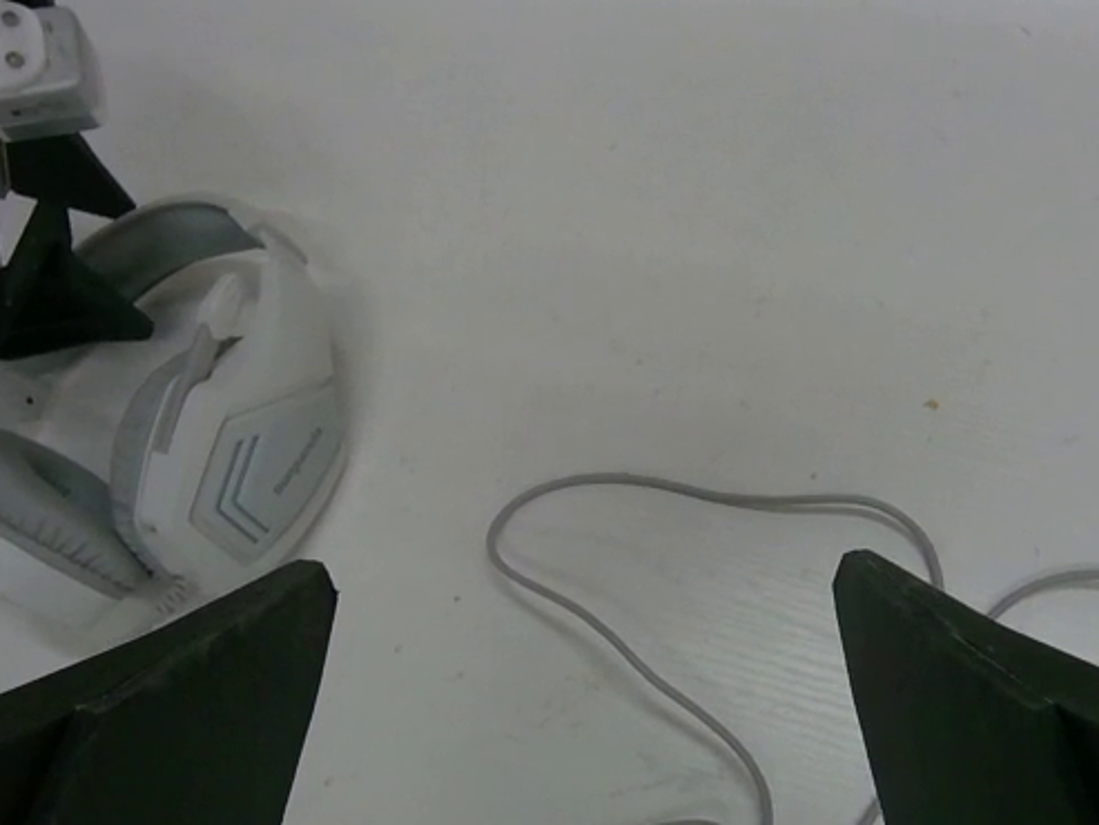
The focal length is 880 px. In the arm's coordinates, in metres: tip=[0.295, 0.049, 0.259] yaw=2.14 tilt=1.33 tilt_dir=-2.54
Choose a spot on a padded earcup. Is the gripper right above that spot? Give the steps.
Padded earcup: at (32, 493)
Going straight down, the gripper lands at: (688, 763)
Error right in the picture ≈ -0.250 m
Error up in the picture ≈ 0.095 m
Picture right, in the arm's axes = (cos(yaw), sin(yaw)) = (cos(2.14), sin(2.14)) = (-0.539, 0.842)
Picture up, in the arm's axes = (-sin(yaw), cos(yaw)) = (-0.842, -0.539)
Move = error right × picture right + error up × picture up = -0.250 × (-0.539, 0.842) + 0.095 × (-0.842, -0.539) = (0.055, -0.262) m
Goal = tip + move = (0.295, 0.049) + (0.055, -0.262) = (0.350, -0.213) m
Distance to move = √(0.055² + (-0.262)²) = 0.268 m
Lined up (within 0.02 m)? 0.268 ≥ 0.02, so no
